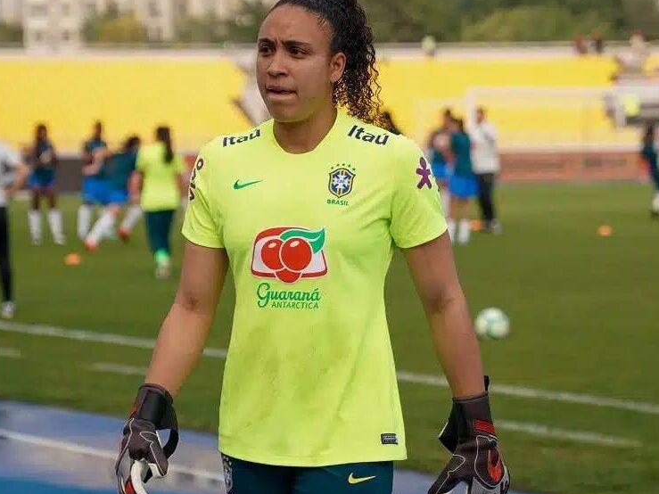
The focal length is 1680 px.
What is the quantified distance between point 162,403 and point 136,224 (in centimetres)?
3005

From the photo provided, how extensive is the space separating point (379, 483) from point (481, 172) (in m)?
24.0

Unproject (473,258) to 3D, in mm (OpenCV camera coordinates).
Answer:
(2042, 159, 23855)

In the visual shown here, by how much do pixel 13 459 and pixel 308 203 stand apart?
592cm

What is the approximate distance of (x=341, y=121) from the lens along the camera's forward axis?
13.5ft

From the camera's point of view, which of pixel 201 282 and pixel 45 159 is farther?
pixel 45 159

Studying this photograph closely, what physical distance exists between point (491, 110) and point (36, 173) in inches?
1377

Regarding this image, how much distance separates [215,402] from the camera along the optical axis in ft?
37.3

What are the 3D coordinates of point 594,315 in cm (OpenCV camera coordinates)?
(261, 67, 1655)

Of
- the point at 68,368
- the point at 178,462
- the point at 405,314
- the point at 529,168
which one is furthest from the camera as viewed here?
the point at 529,168

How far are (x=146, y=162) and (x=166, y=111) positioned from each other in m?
44.8

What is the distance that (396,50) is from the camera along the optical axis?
237 ft

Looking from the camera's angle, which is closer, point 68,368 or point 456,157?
point 68,368

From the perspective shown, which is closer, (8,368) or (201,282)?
(201,282)

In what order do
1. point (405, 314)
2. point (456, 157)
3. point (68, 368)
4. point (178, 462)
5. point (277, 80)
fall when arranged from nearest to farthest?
1. point (277, 80)
2. point (178, 462)
3. point (68, 368)
4. point (405, 314)
5. point (456, 157)

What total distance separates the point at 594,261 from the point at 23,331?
9.96 meters

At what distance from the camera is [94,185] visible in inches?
1136

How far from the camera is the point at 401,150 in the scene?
4.04 metres

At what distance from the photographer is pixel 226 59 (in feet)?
219

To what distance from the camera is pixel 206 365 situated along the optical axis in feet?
43.5

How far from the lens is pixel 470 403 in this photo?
4.05m

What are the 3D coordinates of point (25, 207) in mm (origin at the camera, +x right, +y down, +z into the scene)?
(-7386, -964, 40600)

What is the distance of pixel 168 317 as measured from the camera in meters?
4.20
